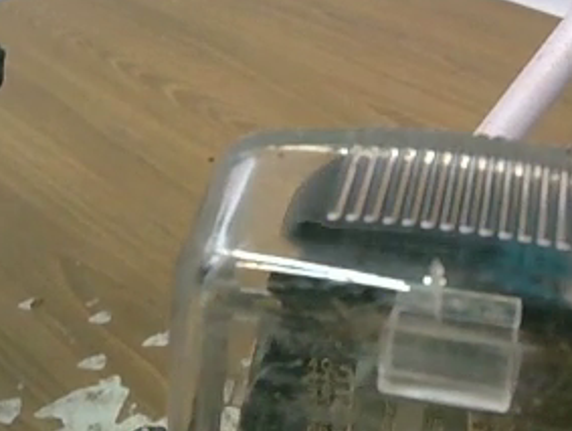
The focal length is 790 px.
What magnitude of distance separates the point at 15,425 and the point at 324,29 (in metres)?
0.39

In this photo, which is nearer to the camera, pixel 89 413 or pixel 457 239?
pixel 457 239

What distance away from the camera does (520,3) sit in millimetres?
671

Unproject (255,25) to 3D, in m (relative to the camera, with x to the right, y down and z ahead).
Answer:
(-0.022, -0.148, 0.627)

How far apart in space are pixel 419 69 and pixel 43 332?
1.032 ft

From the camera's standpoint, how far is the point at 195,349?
0.230 ft

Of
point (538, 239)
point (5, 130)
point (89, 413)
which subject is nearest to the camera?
point (538, 239)

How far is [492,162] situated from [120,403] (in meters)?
0.29

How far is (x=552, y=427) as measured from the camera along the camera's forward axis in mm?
65

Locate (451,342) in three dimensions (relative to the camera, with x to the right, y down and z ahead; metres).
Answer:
(0.014, 0.011, 0.064)

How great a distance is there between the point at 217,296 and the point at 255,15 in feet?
1.96

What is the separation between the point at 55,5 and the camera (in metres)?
0.67

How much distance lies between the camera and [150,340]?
36.0cm

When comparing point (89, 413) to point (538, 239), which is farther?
point (89, 413)

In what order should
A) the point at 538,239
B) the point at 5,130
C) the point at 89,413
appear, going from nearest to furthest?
the point at 538,239 → the point at 89,413 → the point at 5,130

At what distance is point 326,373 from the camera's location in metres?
0.07

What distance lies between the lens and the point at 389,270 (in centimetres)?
6.4

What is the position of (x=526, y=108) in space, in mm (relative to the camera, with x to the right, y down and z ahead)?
(68, -31, 217)

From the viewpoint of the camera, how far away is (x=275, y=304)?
0.218 ft

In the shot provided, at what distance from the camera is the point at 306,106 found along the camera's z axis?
20.45 inches

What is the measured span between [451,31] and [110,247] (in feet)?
1.08

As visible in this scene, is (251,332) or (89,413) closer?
(251,332)
